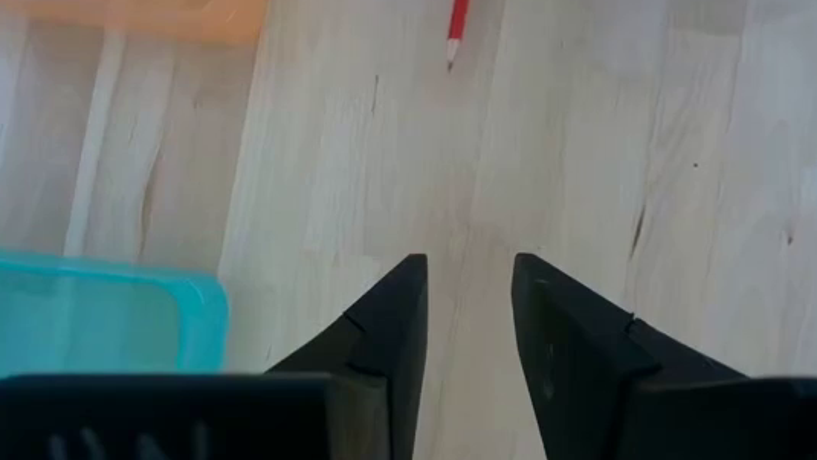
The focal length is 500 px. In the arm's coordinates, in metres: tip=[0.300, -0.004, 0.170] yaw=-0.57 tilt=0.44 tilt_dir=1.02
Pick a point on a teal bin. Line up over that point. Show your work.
Teal bin: pixel (35, 314)
Where the gripper would land: (447, 257)
Error right in the image ≈ -0.245 m
Error up in the image ≈ -0.033 m
Image right, in the arm's axes = (cos(yaw), sin(yaw)) = (cos(-0.57), sin(-0.57)) = (0.842, -0.540)
Image up, in the arm's axes = (-sin(yaw), cos(yaw)) = (0.540, 0.842)
Move = error right × image right + error up × image up = -0.245 × (0.842, -0.540) + (-0.033) × (0.540, 0.842) = (-0.224, 0.105) m
New position = tip + move = (0.300, -0.004) + (-0.224, 0.105) = (0.076, 0.101) m
Distance to move = √((-0.224)² + 0.105²) = 0.247 m
Lined up to begin with (within 0.02 m)? 0.247 ≥ 0.02, so no
